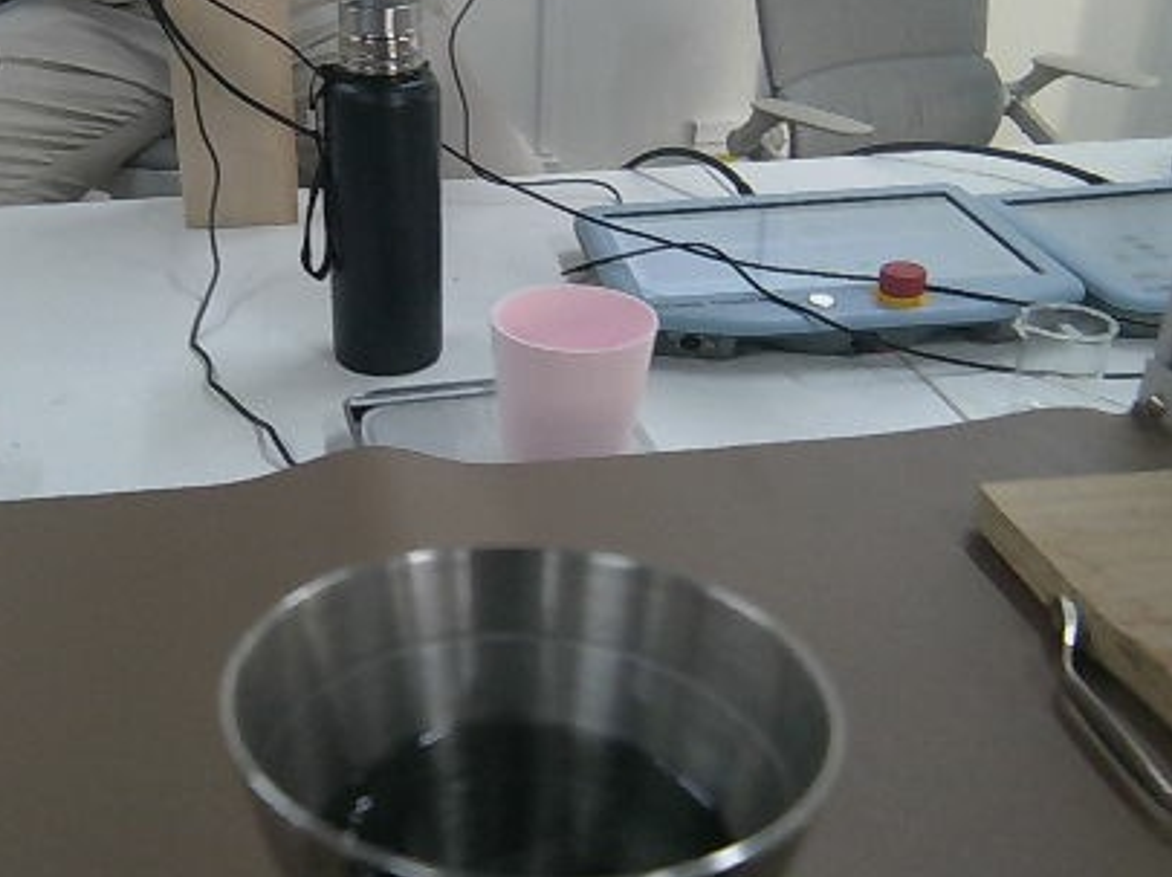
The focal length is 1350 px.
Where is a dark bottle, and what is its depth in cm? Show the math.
Location: (380, 88)
Edges: (327, 186), (437, 184)
Apparent size = √((437 − 327)² + (186 − 184)²) = 110 px
Physical size ≈ 6.6 cm
Distance from the camera = focal length × physical size / apparent size = 1350 × 6.6 / 110 = 81.0 cm
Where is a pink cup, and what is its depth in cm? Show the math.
Location: (574, 342)
Edges: (496, 371), (646, 371)
Apparent size = 646 − 496 = 150 px
Physical size ≈ 6.7 cm
Distance from the camera = focal length × physical size / apparent size = 1350 × 6.7 / 150 = 60.3 cm
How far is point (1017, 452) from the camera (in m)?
0.53
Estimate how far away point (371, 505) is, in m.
0.50
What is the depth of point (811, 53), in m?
2.01
